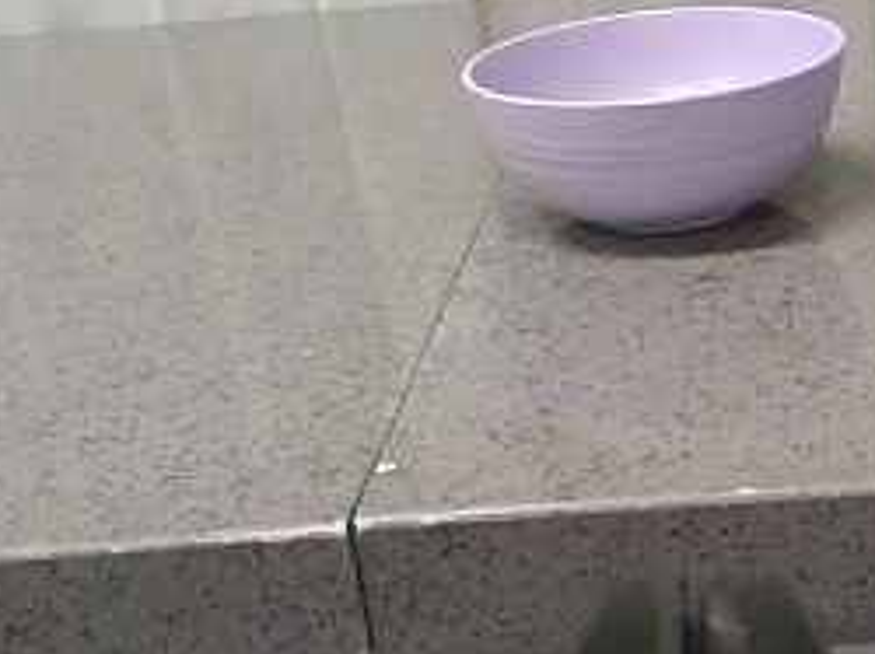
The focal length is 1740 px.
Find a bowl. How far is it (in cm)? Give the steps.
Location: (656, 120)
Endpoints: (481, 120), (827, 120)
Size in the image = 827 - 481 = 346 px
Real size ≈ 11.4 cm
Distance = focal length · real size / size in the image = 1740 · 11.4 / 346 = 57.3 cm
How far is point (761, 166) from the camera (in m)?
0.568
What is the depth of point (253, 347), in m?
0.537
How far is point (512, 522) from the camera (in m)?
0.423
